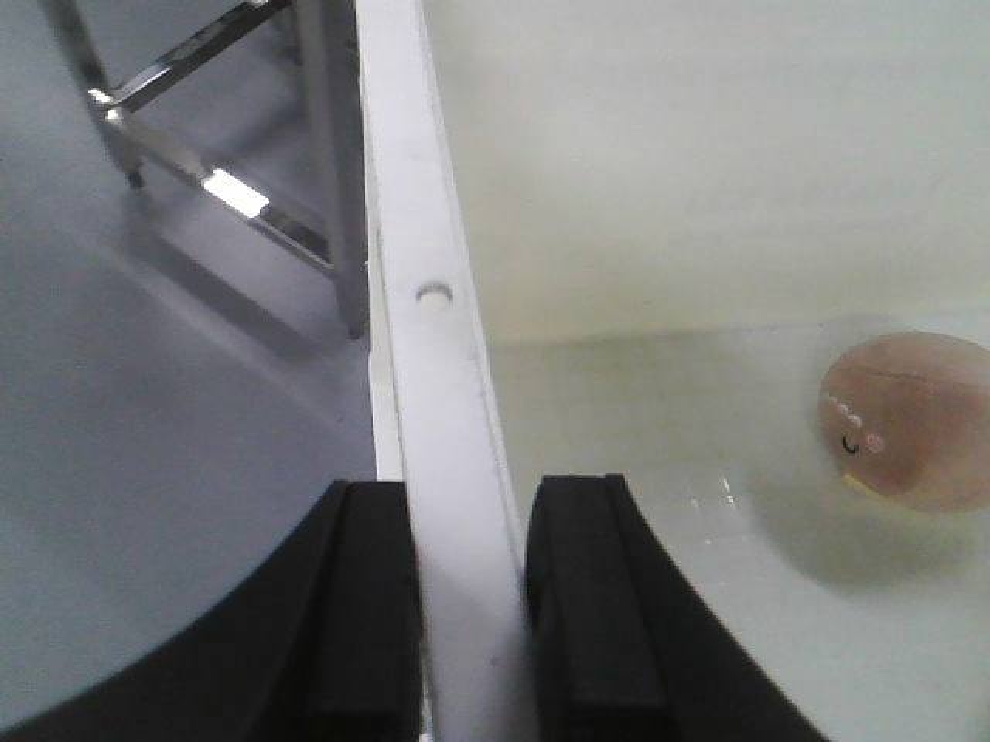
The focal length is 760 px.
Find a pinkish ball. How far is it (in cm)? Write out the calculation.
Position in the image: (905, 398)
Endpoints: (904, 333), (904, 504)
Size in the image = 504 - 333 = 171 px
True size ≈ 7.8 cm
Distance from the camera = focal length * true size / size in the image = 760 * 7.8 / 171 = 34.7 cm
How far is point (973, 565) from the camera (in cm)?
33.7
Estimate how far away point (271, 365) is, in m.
1.027
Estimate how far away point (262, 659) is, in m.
0.069
